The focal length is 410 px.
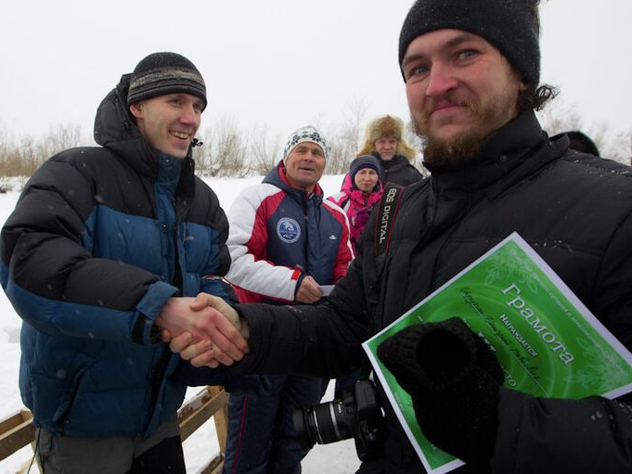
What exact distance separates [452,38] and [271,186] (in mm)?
1937

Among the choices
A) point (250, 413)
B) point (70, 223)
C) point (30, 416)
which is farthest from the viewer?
point (250, 413)

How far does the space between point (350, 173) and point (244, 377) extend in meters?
2.93

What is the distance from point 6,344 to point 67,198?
4927mm

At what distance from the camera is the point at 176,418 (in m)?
2.03

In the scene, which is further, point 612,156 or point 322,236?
point 612,156

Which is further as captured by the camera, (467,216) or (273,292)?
(273,292)

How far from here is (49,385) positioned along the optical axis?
1539 mm

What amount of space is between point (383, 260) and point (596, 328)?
0.67 meters

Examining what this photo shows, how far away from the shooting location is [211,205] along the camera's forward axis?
83.6 inches

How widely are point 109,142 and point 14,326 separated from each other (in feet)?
17.4

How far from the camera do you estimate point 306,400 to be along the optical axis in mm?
2857

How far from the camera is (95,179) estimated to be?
1.67 m

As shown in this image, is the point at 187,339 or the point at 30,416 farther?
the point at 30,416

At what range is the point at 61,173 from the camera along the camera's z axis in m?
1.59

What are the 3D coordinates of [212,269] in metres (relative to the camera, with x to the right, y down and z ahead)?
(-0.53, 0.17, 2.12)

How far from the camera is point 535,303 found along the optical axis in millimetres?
911

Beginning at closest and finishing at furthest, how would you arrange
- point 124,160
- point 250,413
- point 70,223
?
point 70,223
point 124,160
point 250,413

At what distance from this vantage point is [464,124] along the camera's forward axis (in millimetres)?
1187

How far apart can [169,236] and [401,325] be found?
1.16 m

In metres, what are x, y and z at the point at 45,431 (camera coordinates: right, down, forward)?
(-1.11, 0.80, 1.68)

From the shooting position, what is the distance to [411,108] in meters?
1.35

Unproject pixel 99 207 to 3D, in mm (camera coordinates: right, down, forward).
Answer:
(-864, -118, 1633)
